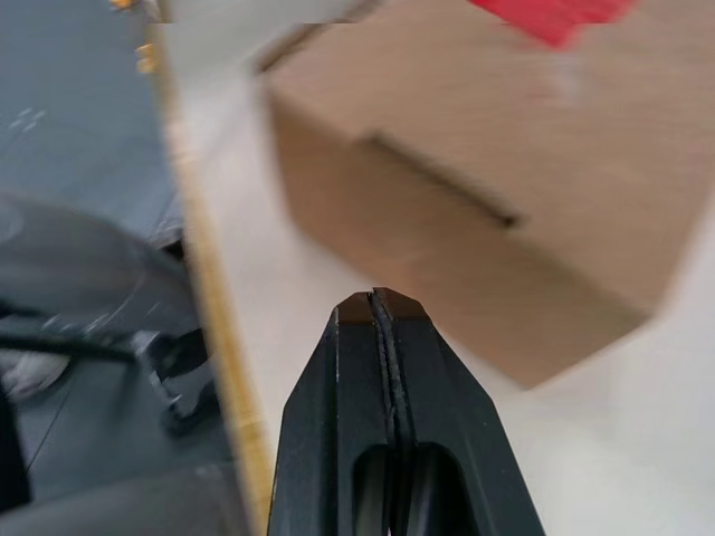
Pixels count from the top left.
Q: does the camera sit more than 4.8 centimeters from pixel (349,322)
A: yes
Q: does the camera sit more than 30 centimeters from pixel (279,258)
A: no
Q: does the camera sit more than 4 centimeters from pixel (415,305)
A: yes
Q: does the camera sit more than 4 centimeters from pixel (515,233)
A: yes
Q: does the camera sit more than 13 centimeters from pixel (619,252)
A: no
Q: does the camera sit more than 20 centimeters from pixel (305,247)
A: no
